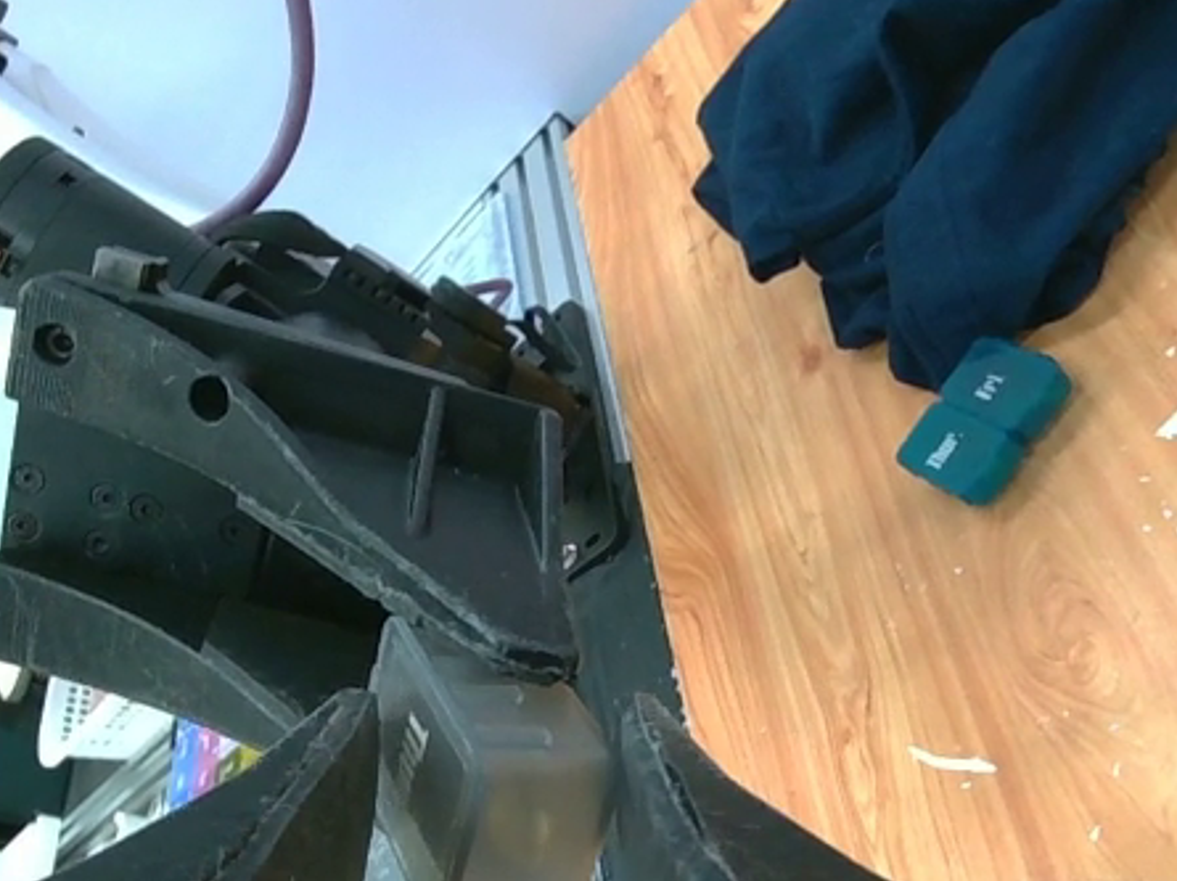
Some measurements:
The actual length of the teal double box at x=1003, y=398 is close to 5.8 cm.
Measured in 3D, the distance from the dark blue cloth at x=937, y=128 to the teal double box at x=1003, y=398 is 12.8 cm.
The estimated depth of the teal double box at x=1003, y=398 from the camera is 37.2 cm.
